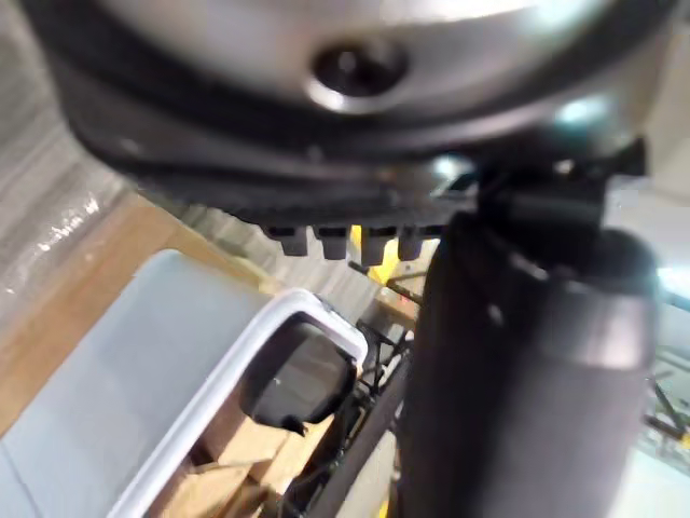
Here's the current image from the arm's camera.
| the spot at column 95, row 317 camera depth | 60 cm |
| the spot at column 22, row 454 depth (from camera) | 55 cm |
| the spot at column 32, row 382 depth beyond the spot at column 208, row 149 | 56 cm |
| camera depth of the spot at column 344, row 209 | 7 cm |
